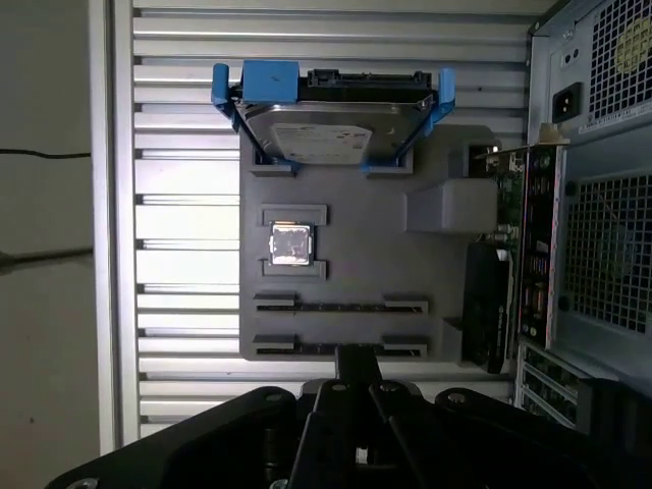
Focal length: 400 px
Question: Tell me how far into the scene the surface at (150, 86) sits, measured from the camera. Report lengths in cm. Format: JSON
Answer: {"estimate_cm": 34.5}

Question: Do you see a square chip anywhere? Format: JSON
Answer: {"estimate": true}

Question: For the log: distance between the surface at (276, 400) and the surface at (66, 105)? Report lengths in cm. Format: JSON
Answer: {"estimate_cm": 135.9}

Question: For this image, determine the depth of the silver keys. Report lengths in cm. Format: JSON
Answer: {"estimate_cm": null}

